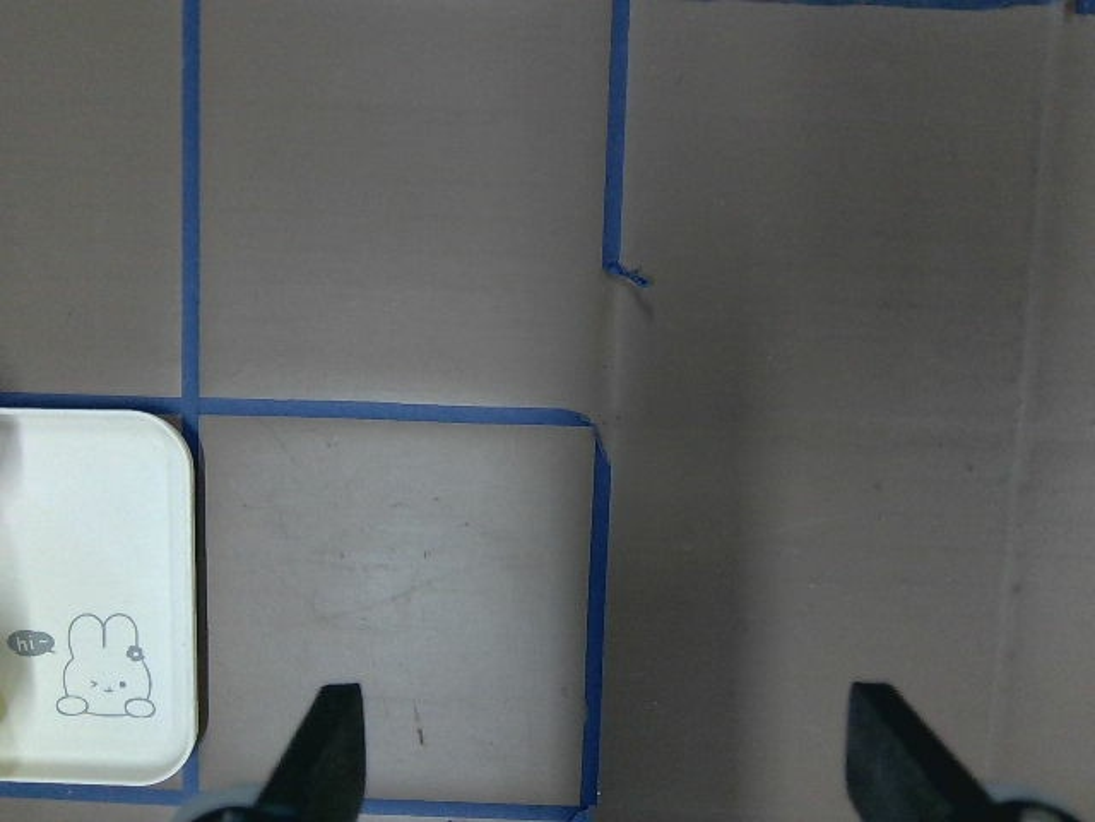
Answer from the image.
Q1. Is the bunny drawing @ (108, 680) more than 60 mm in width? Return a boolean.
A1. False

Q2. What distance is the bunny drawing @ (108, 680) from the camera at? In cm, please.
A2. 47.5

